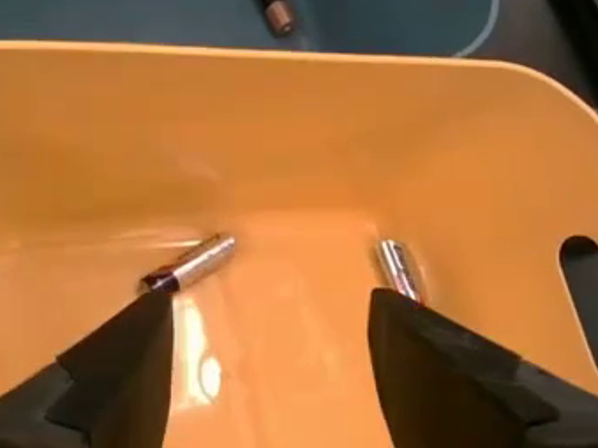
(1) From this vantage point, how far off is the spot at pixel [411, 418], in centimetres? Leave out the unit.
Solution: 8.9
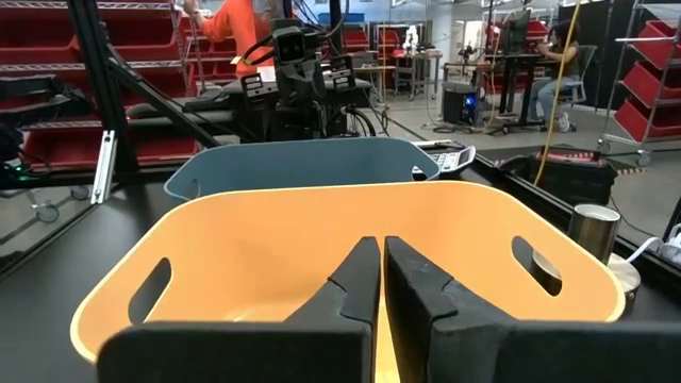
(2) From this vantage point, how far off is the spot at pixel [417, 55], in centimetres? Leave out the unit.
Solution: 410.3
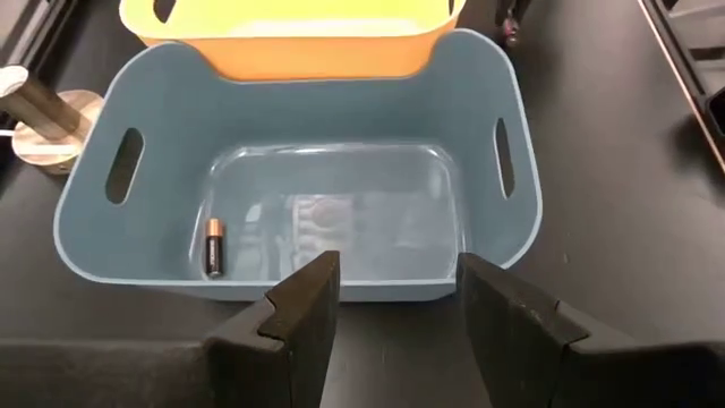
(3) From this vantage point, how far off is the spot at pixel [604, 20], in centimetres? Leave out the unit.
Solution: 46.6
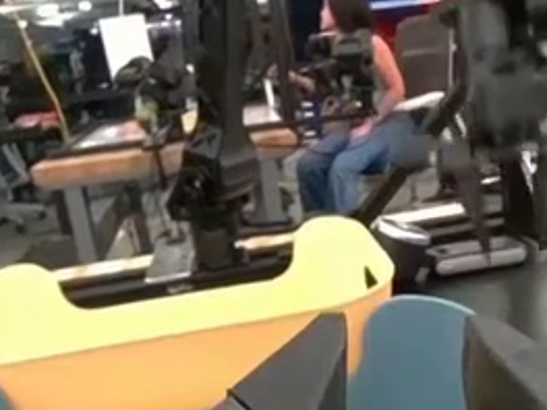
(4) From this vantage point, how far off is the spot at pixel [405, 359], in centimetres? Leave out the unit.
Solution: 35.0
